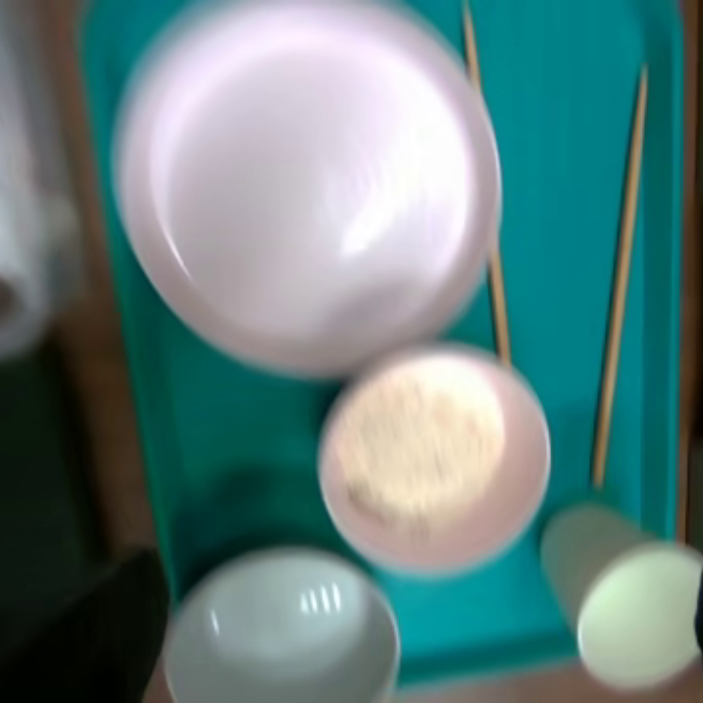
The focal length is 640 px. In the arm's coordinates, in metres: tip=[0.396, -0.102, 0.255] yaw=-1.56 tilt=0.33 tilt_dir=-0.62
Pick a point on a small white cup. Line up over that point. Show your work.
Small white cup: pixel (621, 575)
Going straight down, the gripper lands at: (340, 326)
Error right in the image ≈ 0.133 m
Error up in the image ≈ -0.116 m
Image right, in the arm's axes = (cos(yaw), sin(yaw)) = (cos(-1.56), sin(-1.56)) = (0.011, -1.000)
Image up, in the arm's axes = (-sin(yaw), cos(yaw)) = (1.000, 0.011)
Move = error right · image right + error up · image up = 0.133 · (0.011, -1.000) + (-0.116) · (1.000, 0.011) = (-0.115, -0.134) m
New position = tip + move = (0.396, -0.102) + (-0.115, -0.134) = (0.281, -0.236) m
Length of the move = √((-0.115)² + (-0.134)²) = 0.177 m
Lined up before the move (within 0.02 m)? 0.177 ≥ 0.02, so no
